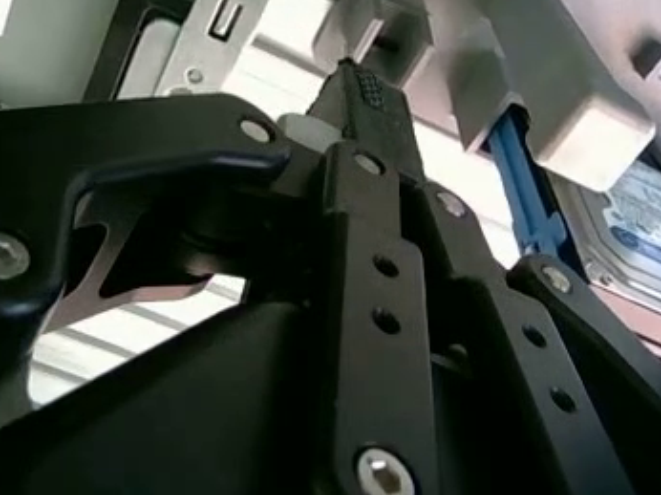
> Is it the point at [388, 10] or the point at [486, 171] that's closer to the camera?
Going with the point at [388, 10].
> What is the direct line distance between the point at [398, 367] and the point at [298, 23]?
Straight line: 30.2 centimetres.
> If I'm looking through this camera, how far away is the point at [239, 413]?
I'd say 7.5 centimetres.
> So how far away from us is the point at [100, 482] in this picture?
It's roughly 6.2 centimetres from the lens.
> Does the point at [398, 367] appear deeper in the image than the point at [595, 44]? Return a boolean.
false
